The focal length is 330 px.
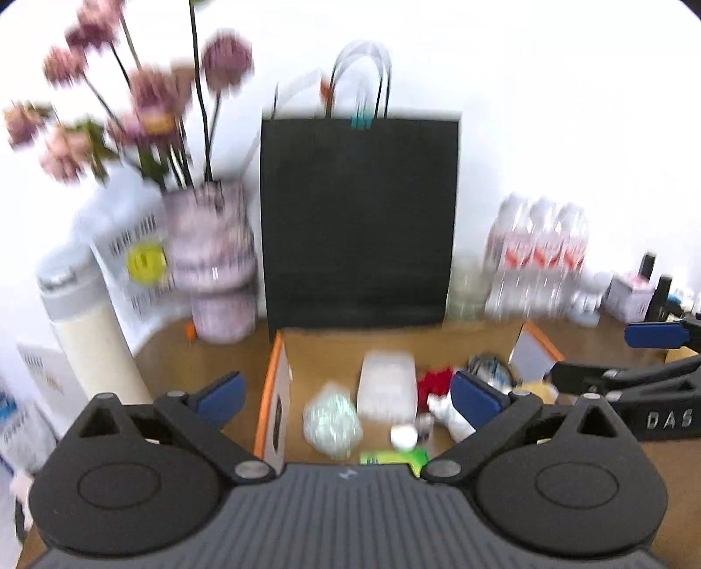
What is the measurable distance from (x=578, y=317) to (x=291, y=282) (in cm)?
53.4

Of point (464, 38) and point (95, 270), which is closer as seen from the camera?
point (95, 270)

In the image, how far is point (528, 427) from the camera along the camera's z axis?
75 millimetres

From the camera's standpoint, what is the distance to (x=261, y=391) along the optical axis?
1.280 ft

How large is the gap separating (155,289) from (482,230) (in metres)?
0.567

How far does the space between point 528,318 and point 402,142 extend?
1.281 ft

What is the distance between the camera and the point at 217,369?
423 millimetres

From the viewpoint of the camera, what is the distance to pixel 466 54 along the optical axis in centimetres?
38.1

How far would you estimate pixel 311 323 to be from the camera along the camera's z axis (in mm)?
461

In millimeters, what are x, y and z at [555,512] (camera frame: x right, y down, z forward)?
(36, 39, 39)

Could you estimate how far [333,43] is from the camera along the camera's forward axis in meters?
0.379

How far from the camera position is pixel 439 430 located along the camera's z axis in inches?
12.81

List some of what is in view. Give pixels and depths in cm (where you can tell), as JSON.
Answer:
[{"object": "orange-rimmed cardboard box", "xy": [267, 394], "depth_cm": 28.6}, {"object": "black paper bag", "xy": [359, 218], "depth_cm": 40.4}, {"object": "crinkled clear bag", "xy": [333, 419]}, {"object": "green packet", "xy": [394, 458]}, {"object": "white block", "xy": [385, 384], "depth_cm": 34.1}, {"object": "red flower", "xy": [434, 383], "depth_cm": 33.0}]

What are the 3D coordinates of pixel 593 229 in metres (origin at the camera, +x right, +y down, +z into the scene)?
(0.480, -0.127, 0.506)

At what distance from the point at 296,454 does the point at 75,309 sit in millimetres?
245

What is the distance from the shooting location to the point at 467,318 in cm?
51.4

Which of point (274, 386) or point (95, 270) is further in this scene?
point (274, 386)

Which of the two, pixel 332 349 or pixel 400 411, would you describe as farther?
pixel 332 349
